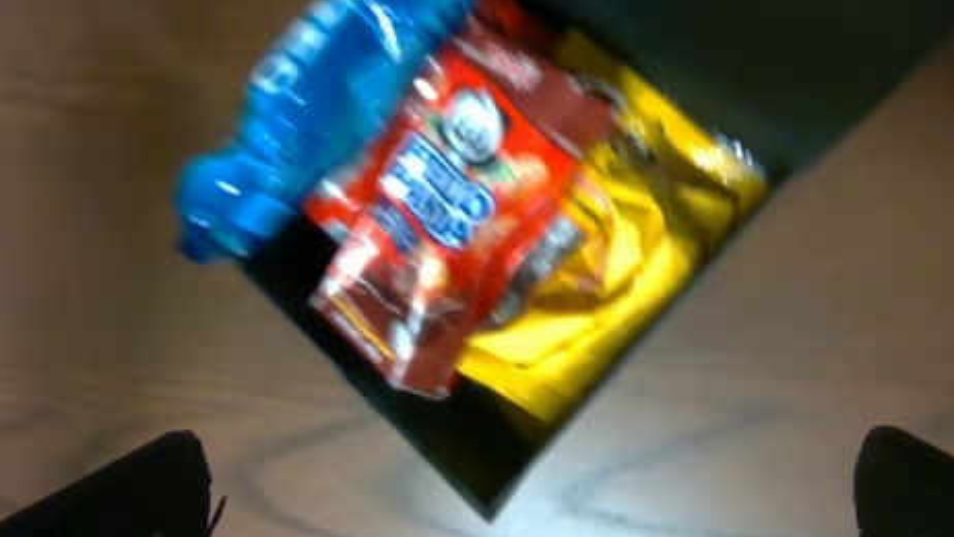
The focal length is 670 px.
In reality, the orange-red snack packet at (449, 222) is 0.089 metres wide.
The real-world length of the orange-red snack packet at (449, 222) comes to approximately 0.141 metres.
From the orange-red snack packet at (449, 222) to the blue packet at (343, 62) it is 0.077 metres.
